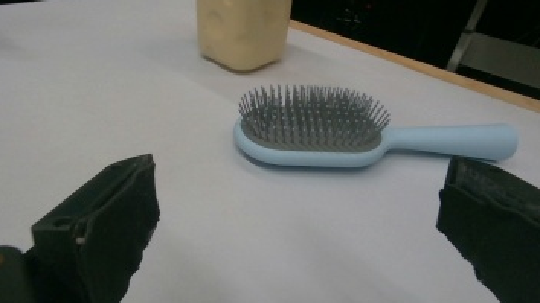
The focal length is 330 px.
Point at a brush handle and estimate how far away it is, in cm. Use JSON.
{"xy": [485, 142], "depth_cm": 26.4}
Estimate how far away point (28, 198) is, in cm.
20.1
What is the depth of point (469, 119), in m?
0.333
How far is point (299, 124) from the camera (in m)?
0.244
